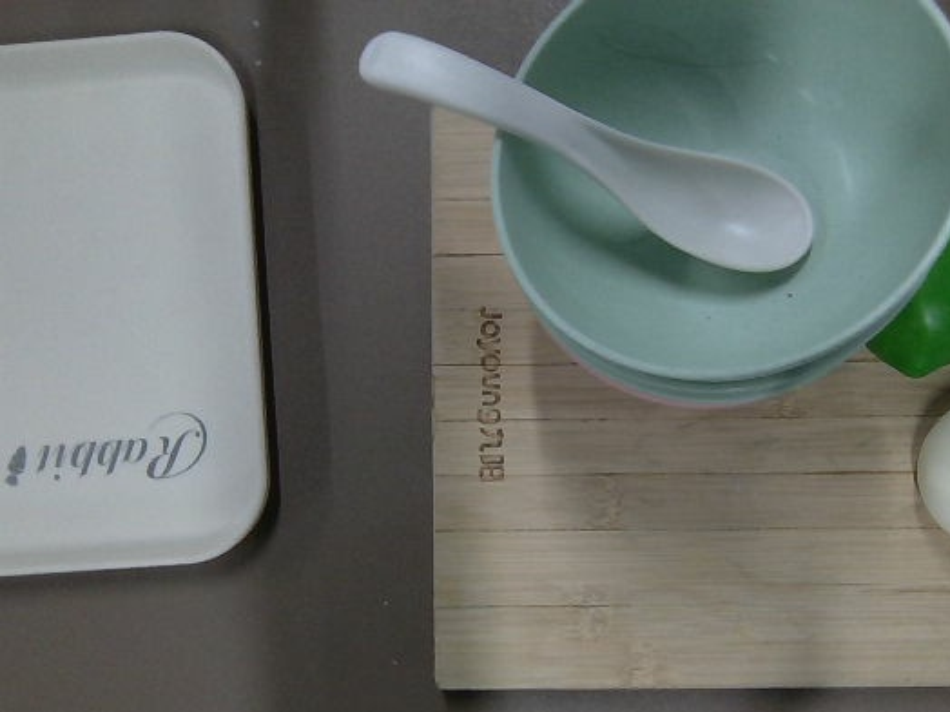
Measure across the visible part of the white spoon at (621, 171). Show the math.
True size ≈ 15.2 cm
Edges: (359, 72), (811, 243)
Size in the image = sqrt((811 - 359)^2 + (243 - 72)^2) = 483 px
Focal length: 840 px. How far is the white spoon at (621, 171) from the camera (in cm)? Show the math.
Depth = focal length * true size / size in the image = 840 * 15.2 / 483 = 26.4 cm
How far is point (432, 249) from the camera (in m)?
0.347
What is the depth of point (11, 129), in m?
0.363
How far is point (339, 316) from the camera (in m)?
0.356
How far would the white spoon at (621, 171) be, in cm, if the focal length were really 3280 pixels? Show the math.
Depth = focal length * true size / size in the image = 3280 * 15.2 / 483 = 103.2 cm
